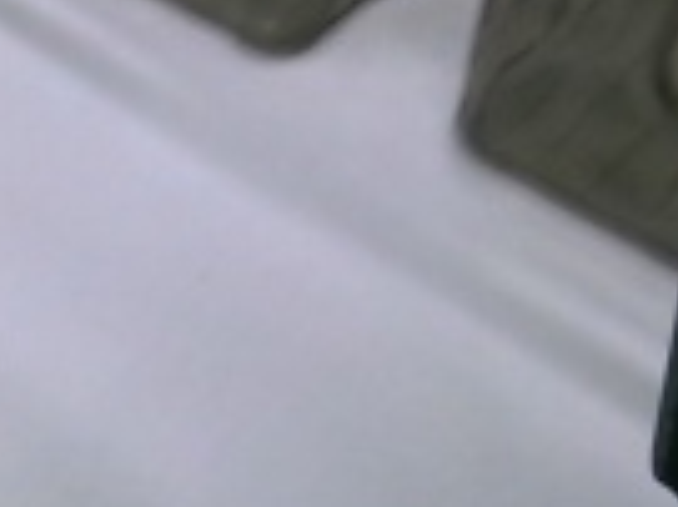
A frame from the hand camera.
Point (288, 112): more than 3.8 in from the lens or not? Yes
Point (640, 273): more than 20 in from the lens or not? No
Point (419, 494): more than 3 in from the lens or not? Yes
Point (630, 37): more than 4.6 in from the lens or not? Yes
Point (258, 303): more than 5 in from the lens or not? Yes
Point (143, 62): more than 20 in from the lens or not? No
